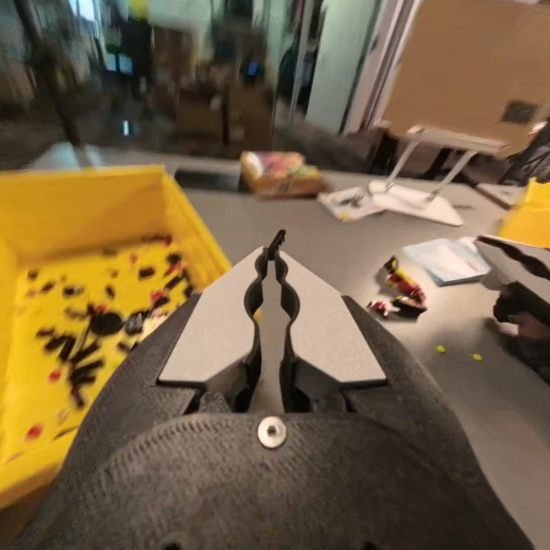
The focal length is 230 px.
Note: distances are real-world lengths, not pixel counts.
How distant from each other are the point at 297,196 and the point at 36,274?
477mm

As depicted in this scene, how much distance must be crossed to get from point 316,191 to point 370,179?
26.5 cm

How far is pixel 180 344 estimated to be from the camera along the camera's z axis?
74mm

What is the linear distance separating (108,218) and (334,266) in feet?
1.147

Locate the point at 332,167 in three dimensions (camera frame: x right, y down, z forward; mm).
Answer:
(677, -1271, 2719)

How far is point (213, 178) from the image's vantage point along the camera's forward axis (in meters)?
0.550

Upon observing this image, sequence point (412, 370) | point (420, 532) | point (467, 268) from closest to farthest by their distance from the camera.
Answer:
point (420, 532) → point (412, 370) → point (467, 268)

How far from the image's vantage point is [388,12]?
299.7cm

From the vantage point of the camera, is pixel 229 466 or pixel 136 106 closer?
pixel 229 466

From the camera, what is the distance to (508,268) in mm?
280

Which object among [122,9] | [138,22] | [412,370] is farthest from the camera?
[122,9]

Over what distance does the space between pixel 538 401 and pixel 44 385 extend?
1.741 feet

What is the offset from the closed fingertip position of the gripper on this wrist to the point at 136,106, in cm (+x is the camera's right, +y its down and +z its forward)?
(-202.5, -245.0, 322.8)

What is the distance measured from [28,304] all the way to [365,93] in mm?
4719

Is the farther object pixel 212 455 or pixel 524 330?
pixel 524 330

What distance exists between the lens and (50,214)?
0.946 ft

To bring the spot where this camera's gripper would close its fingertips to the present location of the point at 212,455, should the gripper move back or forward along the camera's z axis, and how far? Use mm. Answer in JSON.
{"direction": "back", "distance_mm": 106}

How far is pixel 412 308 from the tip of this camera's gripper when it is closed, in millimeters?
279

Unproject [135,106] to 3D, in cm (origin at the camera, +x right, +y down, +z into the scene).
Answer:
(-203.7, -245.0, 336.5)

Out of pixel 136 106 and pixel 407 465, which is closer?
pixel 407 465

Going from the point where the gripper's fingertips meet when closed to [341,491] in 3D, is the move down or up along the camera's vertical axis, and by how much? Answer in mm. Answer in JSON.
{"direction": "down", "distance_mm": 55}

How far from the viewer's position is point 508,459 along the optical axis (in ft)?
0.753

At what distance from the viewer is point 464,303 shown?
14.90 inches

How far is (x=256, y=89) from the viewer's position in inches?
94.41

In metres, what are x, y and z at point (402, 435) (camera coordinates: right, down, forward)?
(0.029, 0.037, 0.053)

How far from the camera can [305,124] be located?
411.3cm

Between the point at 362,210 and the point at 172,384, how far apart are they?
56.3cm
